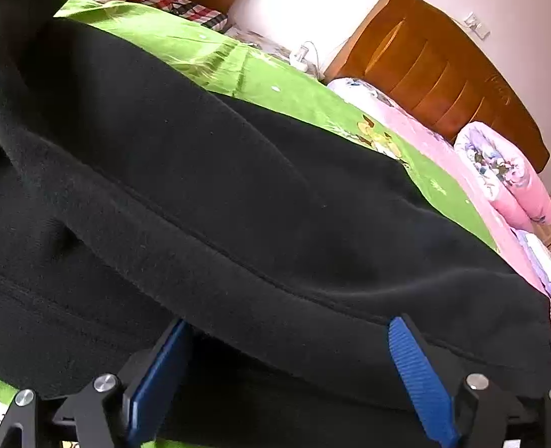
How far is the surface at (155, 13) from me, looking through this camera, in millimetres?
About 414 millimetres from the camera.
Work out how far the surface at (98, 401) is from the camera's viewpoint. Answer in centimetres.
Somewhere near 6.1 centimetres.
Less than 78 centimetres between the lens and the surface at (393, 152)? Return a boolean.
true
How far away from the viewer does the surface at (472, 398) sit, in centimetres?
5.8 centimetres, roughly.
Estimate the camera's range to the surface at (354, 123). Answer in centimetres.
That's 50.4 centimetres.
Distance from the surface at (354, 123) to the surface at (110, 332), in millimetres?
Roughly 492 millimetres in a straight line.
